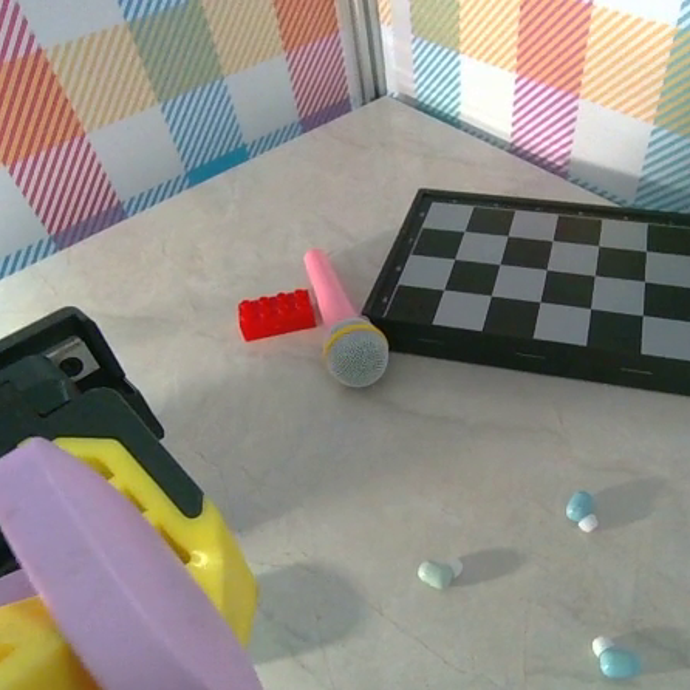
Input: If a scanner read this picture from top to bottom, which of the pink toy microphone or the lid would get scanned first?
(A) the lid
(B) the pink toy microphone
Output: B
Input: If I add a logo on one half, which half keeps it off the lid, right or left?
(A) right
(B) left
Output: A
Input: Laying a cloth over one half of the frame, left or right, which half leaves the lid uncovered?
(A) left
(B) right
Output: B
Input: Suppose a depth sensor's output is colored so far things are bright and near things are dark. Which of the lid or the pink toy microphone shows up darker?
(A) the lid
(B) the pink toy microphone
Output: A
